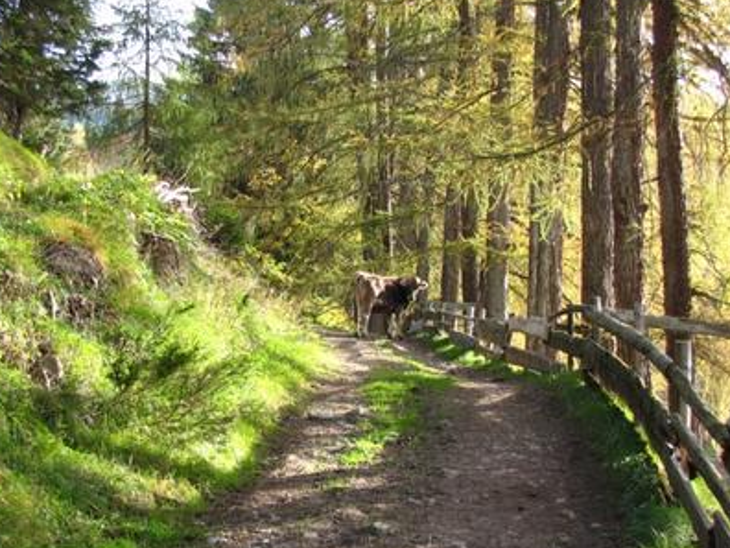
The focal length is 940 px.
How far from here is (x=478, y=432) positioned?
10.8 meters

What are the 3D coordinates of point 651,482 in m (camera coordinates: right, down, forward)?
(2.32, 1.69, 7.73)

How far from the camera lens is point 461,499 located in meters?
8.14

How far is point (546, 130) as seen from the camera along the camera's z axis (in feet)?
41.7

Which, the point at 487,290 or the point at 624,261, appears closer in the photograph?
the point at 624,261

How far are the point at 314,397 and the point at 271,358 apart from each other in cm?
97

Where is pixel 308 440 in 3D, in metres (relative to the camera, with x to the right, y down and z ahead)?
(-0.63, 1.85, 10.37)

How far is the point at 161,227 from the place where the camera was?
1198 centimetres

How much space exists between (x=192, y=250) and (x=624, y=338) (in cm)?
675

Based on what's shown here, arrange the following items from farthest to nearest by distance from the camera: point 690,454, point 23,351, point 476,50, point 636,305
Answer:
point 476,50
point 636,305
point 23,351
point 690,454

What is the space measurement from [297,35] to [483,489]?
42.1 ft

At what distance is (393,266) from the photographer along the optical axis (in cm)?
2338

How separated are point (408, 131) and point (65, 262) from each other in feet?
34.4

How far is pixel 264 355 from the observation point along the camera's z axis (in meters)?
13.4

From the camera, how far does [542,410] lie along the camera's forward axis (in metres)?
12.0

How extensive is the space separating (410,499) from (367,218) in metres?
13.4

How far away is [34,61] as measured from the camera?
686 inches

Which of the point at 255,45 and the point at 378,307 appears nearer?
the point at 255,45

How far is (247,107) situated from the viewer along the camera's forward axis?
20.2m

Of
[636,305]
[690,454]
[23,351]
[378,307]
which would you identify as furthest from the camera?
[378,307]

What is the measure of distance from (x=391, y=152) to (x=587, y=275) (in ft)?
18.8

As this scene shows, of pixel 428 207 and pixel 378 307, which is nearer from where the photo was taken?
pixel 428 207

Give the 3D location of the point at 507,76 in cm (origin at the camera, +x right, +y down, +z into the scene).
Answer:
(271, -376, 1825)
